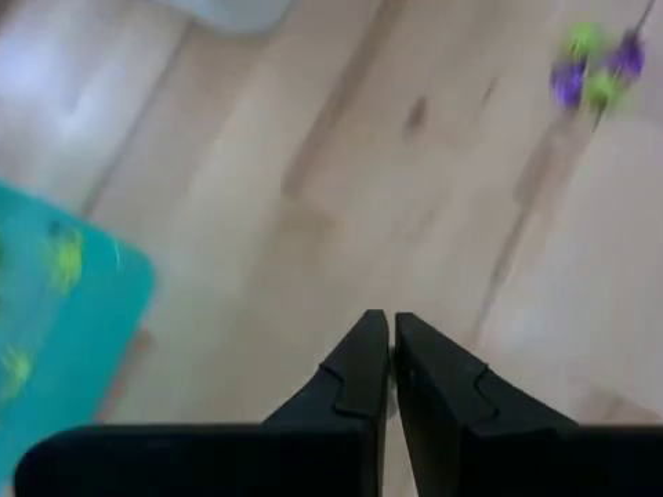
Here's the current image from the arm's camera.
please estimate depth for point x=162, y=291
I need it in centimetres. about 23.5 centimetres
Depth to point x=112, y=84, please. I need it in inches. about 10.2 inches
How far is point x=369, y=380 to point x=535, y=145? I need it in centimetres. about 19.2 centimetres
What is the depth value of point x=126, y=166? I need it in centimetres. about 25.0 centimetres
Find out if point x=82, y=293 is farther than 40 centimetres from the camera no
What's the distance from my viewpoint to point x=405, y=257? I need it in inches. about 8.7 inches
